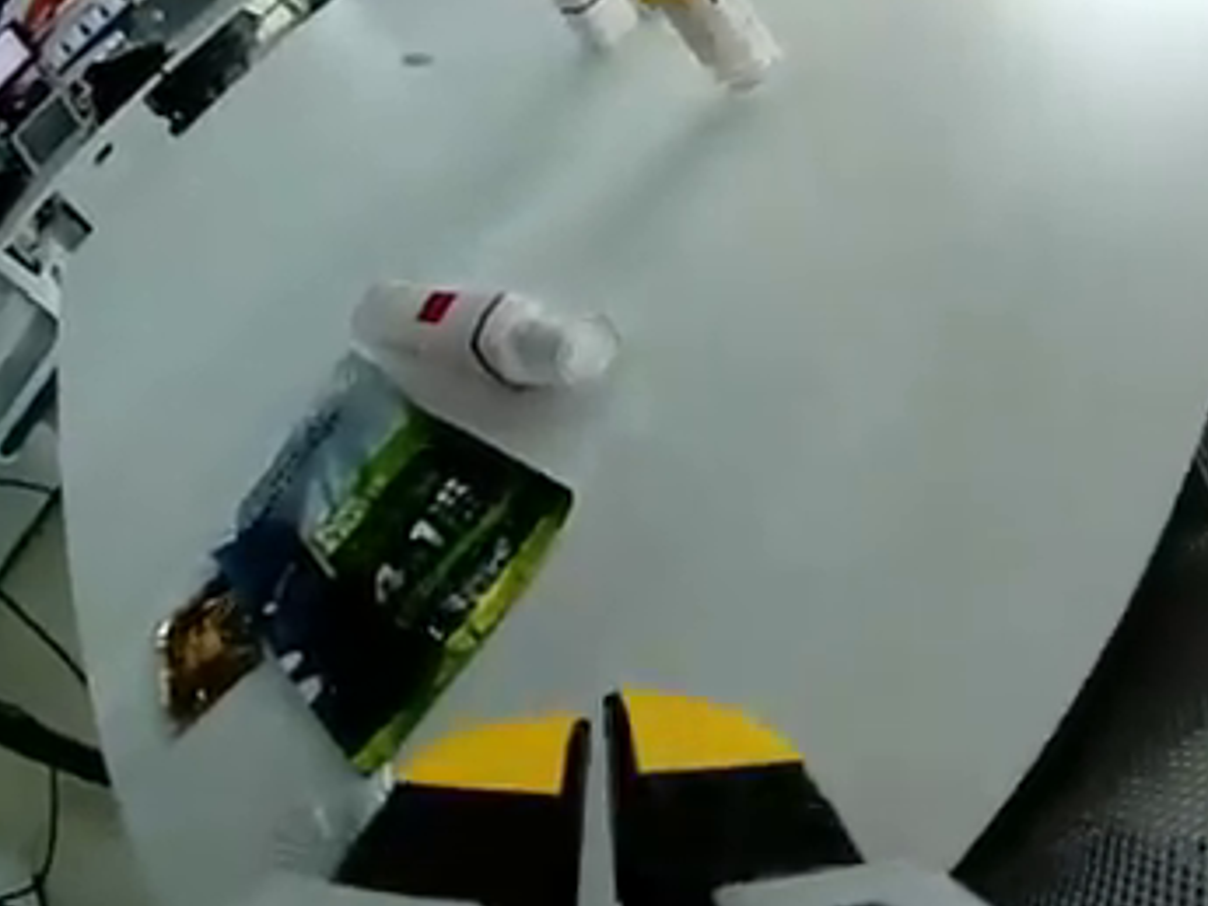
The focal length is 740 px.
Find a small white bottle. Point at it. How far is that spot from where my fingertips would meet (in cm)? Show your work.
Where the fingertips would meet: at (573, 646), depth ≈ 12.4 cm
Small white bottle: at (498, 334), depth ≈ 25.8 cm
Forward = object depth - fingertip depth = 25.8 - 12.4 = 13.4 cm
Right of the fingertips ≈ -2.9 cm
Down from the fingertips ≈ -6.0 cm
Straight-line distance = sqrt(forward^2 + right^2 + down^2) = sqrt(13.4^2 + (-2.9)^2 + (-6.0)^2) = 15.0 cm
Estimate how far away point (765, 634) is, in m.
0.18
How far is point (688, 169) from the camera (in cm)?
31.1
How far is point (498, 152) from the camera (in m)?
0.40
